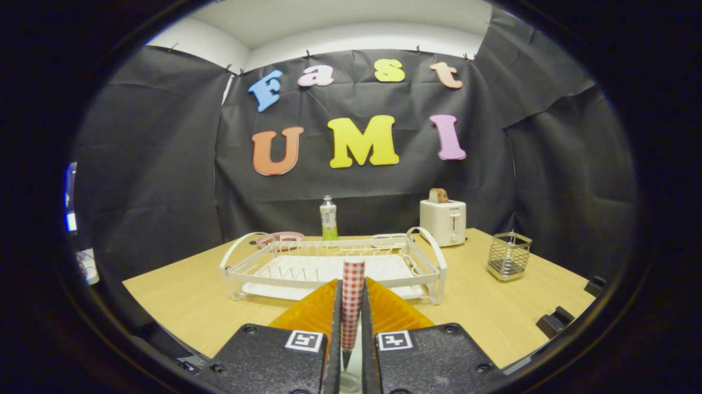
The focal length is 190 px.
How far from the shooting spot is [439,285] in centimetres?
26.8

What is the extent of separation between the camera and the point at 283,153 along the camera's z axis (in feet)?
3.26

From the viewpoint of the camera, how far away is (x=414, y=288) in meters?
0.32

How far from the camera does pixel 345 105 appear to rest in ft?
3.25

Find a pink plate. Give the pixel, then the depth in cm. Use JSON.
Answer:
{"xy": [280, 236], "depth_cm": 83.5}

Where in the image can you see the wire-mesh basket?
[509, 256]

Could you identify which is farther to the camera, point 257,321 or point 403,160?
point 403,160

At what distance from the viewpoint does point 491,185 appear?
2.980 ft

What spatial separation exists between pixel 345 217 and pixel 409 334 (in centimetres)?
92.2

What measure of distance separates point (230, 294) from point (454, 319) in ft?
1.37

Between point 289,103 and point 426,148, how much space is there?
33.62 inches

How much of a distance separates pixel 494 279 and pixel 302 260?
518 millimetres

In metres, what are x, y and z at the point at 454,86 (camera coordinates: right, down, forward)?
(0.677, -0.859, 0.929)

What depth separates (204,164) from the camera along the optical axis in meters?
0.86

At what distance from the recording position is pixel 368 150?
3.213ft

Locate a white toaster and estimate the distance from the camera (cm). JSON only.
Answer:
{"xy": [443, 222], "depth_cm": 59.6}

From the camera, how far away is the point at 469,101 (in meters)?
0.91

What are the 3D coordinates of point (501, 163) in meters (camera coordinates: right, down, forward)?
(0.907, -0.247, 0.883)

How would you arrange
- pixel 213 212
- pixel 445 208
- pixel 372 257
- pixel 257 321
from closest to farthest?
pixel 257 321, pixel 372 257, pixel 445 208, pixel 213 212

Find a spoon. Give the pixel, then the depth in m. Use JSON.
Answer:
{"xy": [353, 271], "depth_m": 0.116}

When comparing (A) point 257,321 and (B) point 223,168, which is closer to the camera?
(A) point 257,321

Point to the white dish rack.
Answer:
(247, 265)
